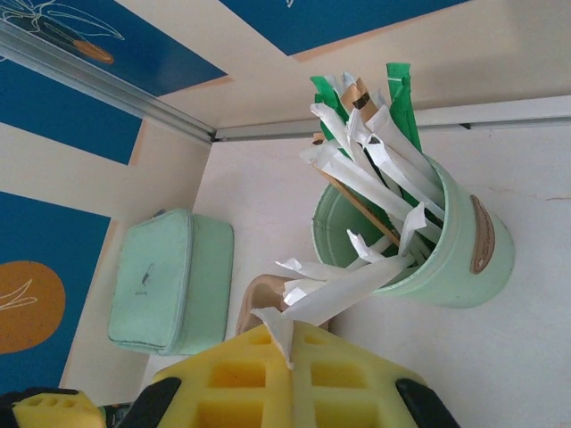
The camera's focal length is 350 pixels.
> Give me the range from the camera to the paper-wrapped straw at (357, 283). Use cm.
approximately 14.9 cm
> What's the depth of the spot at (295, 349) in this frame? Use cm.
approximately 7.5 cm
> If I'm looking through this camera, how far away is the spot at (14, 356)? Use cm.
approximately 60.5 cm
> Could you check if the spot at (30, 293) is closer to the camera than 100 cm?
yep
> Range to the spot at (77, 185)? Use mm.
approximately 640 mm
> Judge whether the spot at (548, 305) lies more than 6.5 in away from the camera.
yep
